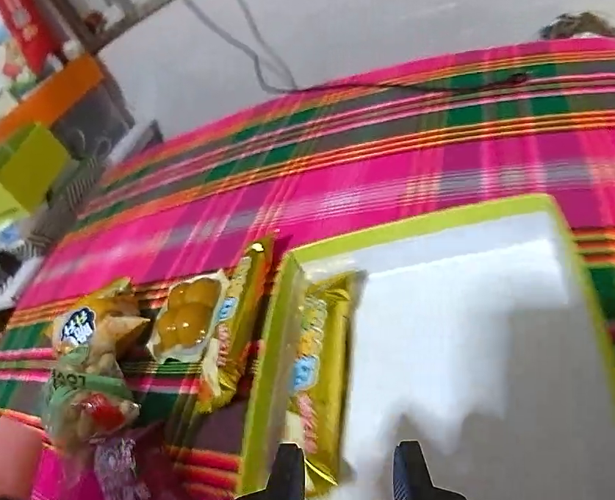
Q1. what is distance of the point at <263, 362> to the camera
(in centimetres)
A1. About 21.5 centimetres

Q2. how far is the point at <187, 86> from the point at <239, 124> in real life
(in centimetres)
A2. About 36.5 centimetres

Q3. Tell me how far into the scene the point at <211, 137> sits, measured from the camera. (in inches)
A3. About 23.4 inches

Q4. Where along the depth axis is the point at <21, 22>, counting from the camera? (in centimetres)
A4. About 69.1 centimetres

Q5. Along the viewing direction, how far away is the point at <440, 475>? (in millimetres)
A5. About 166 millimetres

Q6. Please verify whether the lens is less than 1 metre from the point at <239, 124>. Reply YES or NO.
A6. YES

